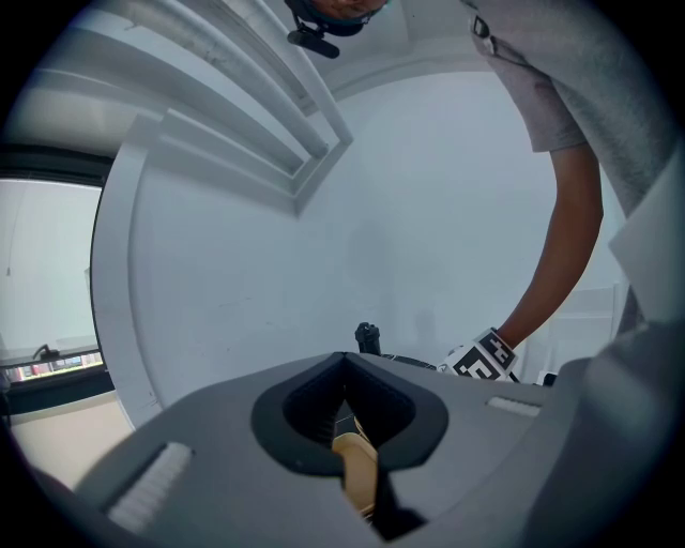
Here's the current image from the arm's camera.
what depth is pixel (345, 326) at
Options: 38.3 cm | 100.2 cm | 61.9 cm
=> 100.2 cm
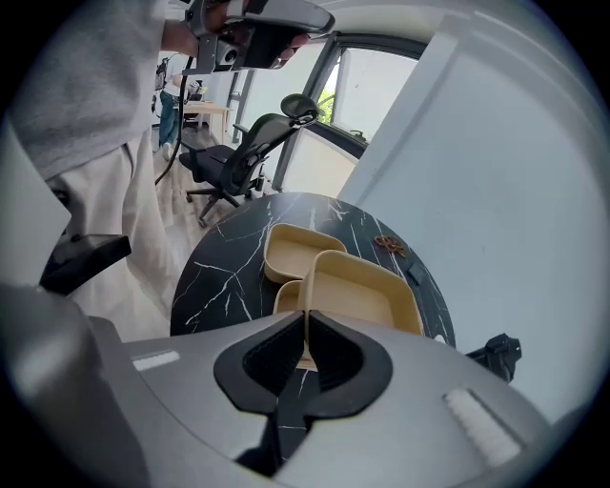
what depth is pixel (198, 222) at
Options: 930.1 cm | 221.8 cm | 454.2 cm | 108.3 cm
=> 108.3 cm
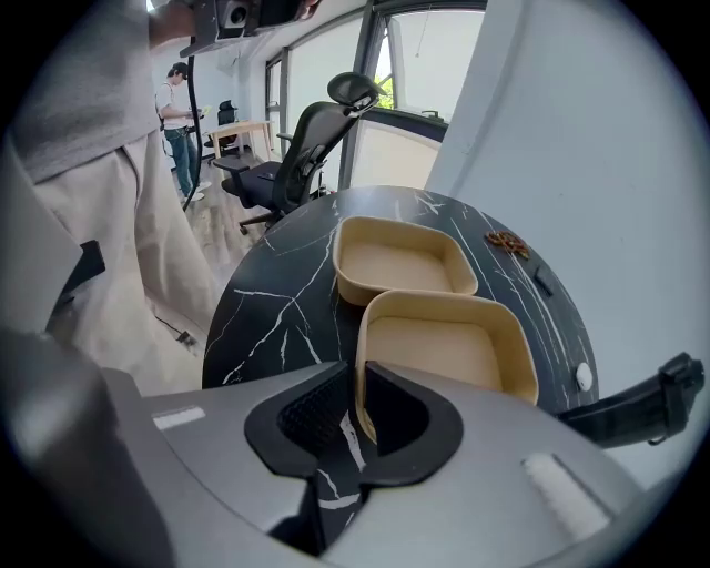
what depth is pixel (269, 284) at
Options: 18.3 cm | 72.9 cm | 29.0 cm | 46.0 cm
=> 18.3 cm
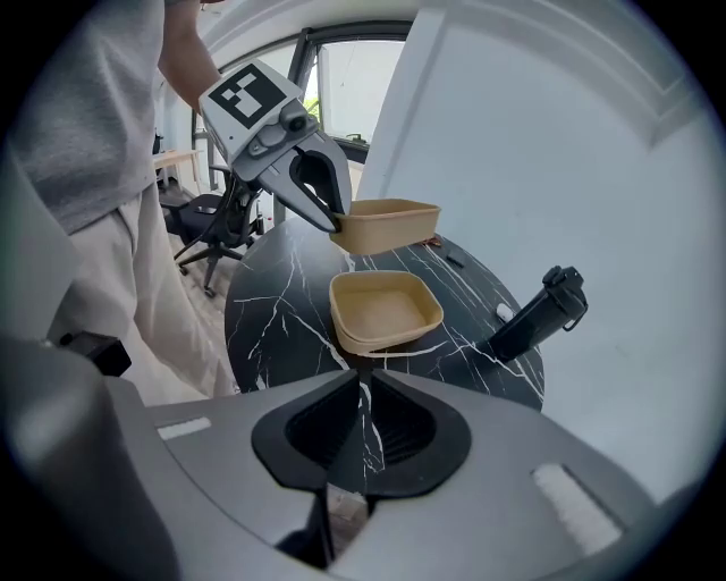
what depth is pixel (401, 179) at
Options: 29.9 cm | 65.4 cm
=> 65.4 cm
